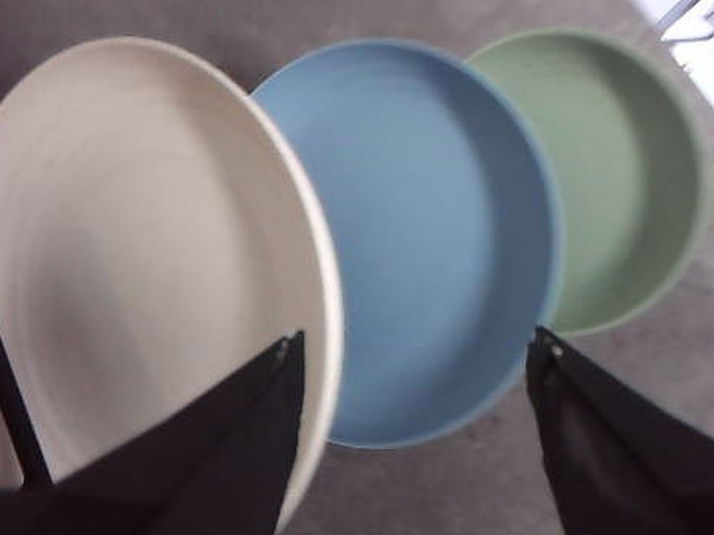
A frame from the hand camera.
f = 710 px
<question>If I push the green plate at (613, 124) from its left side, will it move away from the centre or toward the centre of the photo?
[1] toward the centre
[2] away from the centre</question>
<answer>2</answer>
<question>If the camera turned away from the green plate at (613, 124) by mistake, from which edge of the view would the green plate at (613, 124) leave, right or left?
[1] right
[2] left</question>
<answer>1</answer>
